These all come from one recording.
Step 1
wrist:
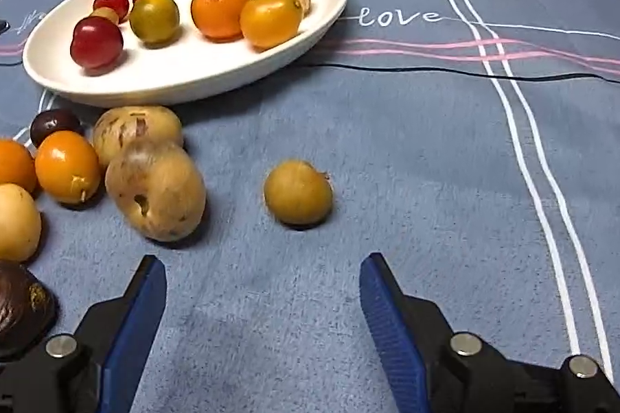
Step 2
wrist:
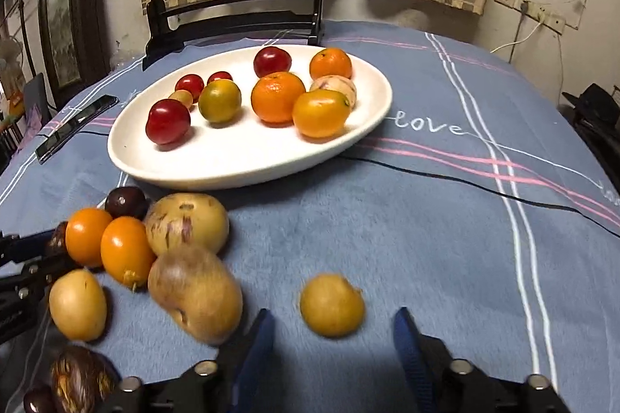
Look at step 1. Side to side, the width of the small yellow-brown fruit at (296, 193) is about 2.9 cm.
